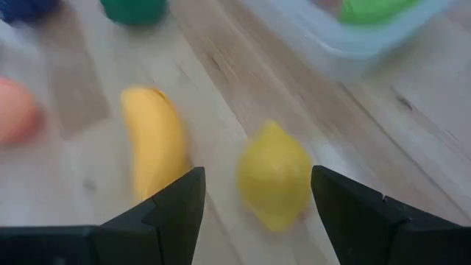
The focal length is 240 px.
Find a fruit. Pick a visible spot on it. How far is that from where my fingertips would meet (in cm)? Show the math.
Where the fingertips would meet: at (259, 175), depth: about 10.9 cm
Fruit: at (274, 170), depth: about 12.0 cm
Ahead = object depth - fingertip depth = 12.0 - 10.9 = 1.1 cm
Right of the fingertips: about 0.8 cm
Down from the fingertips: about 0.0 cm
Total distance = sqrt(ahead^2 + right^2 + down^2) = sqrt(1.1^2 + 0.8^2 + 0.0^2) = 1.4 cm
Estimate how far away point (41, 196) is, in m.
0.18
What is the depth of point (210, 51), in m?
0.21
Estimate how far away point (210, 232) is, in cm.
15.3
